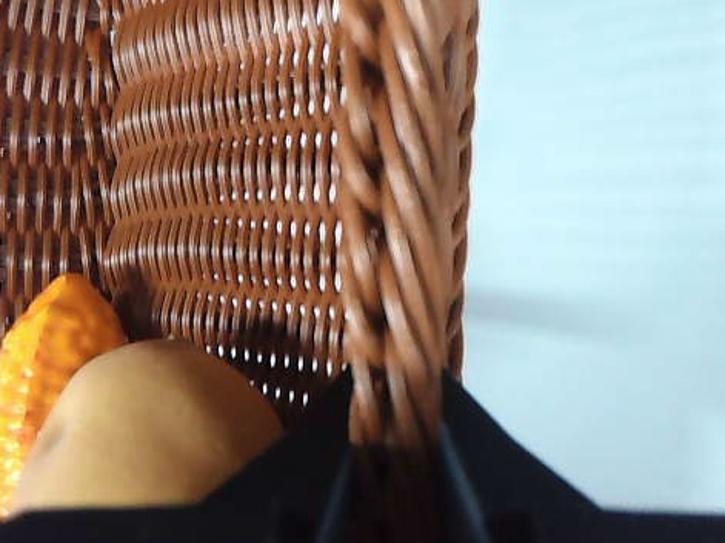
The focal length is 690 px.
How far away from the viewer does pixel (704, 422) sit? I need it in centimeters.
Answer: 25.2
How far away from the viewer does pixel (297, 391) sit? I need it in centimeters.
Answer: 17.6
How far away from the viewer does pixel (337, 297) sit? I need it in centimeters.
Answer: 16.8
